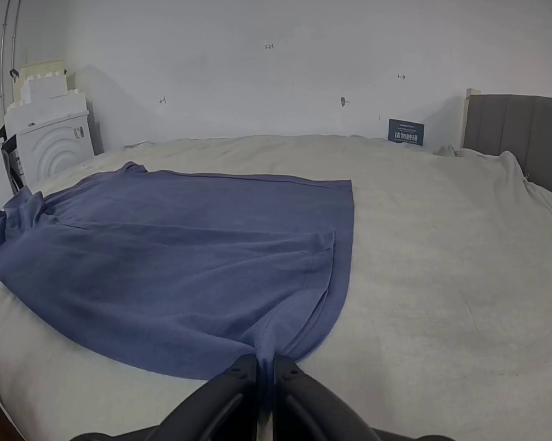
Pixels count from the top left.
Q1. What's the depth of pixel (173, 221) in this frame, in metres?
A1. 0.251

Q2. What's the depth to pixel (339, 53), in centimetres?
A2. 91.1

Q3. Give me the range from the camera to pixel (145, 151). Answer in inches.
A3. 34.5

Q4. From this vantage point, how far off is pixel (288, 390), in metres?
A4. 0.068

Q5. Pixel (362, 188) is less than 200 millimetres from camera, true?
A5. no

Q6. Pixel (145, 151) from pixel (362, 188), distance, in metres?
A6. 0.885

